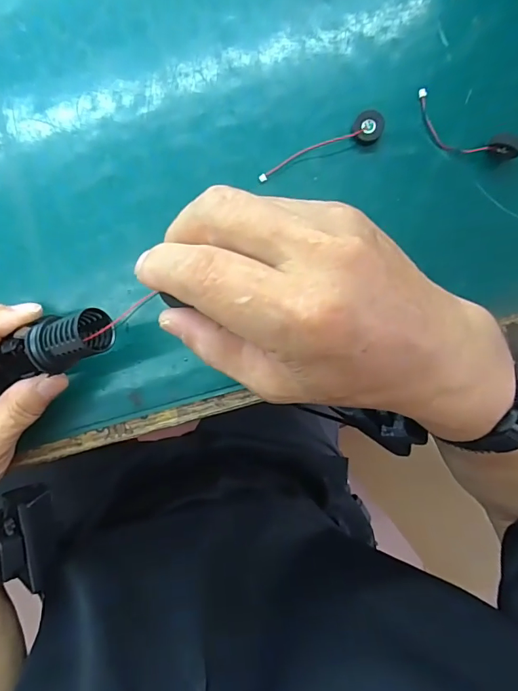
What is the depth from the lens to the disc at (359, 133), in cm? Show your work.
Edges: (262, 183), (378, 111)
True size parallel to the image plane: about 9.6 cm
Size in the image = sqrt((378 - 262)^2 + (183 - 111)^2) = 137 px
Focal length: about 440 px
Depth = focal length * true size / size in the image = 440 * 9.6 / 137 = 30.8 cm
